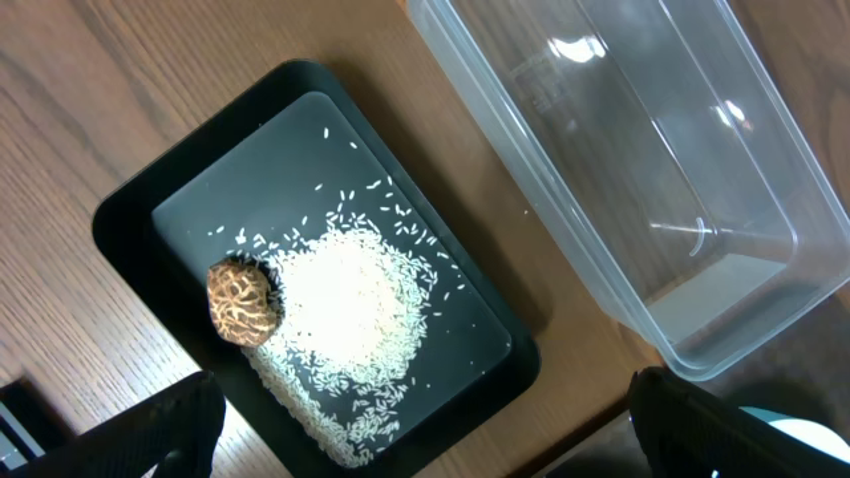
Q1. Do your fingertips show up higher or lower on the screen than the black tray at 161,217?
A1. lower

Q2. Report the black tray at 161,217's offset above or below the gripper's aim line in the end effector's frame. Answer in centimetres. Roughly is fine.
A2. down by 5 centimetres

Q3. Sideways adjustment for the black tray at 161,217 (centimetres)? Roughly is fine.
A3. left by 19 centimetres

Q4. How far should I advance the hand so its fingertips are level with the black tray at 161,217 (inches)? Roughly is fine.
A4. roughly 9 inches

